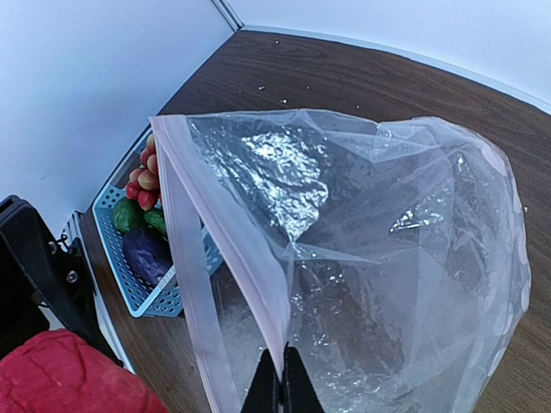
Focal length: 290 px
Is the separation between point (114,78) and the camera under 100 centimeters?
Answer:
Yep
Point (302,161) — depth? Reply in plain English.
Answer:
By my estimate, point (302,161) is 31.6 centimeters from the camera.
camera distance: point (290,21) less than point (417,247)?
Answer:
Nope
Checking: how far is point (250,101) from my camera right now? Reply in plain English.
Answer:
The depth of point (250,101) is 53.6 centimeters.
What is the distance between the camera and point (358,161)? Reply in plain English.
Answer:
The camera depth at point (358,161) is 32.5 centimeters.
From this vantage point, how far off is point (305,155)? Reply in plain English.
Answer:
From where the picture was taken, point (305,155) is about 31.9 centimeters away.
